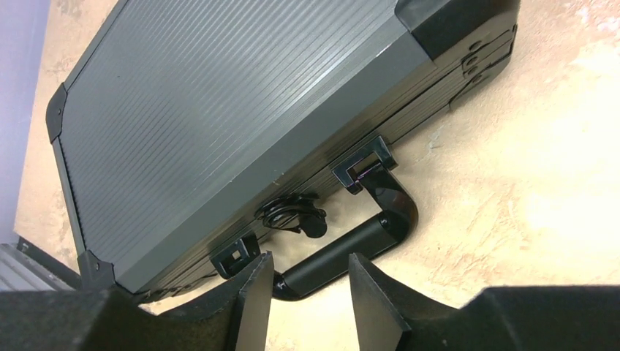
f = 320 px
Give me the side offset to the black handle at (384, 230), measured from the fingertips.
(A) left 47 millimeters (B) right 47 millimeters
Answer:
B
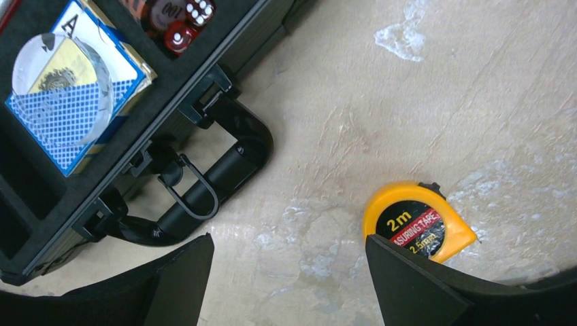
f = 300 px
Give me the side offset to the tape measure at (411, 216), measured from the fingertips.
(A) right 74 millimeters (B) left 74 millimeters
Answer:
A
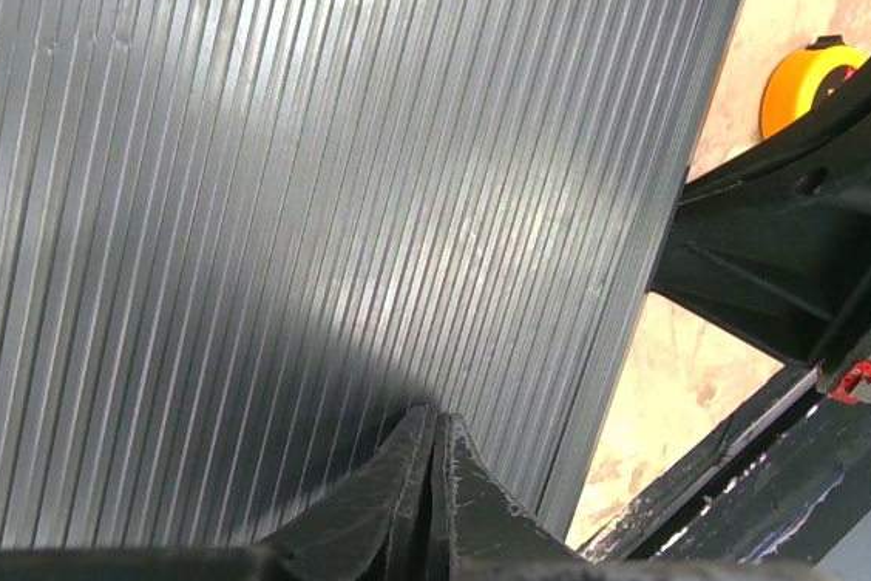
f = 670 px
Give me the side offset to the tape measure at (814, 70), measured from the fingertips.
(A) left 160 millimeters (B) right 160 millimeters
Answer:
B
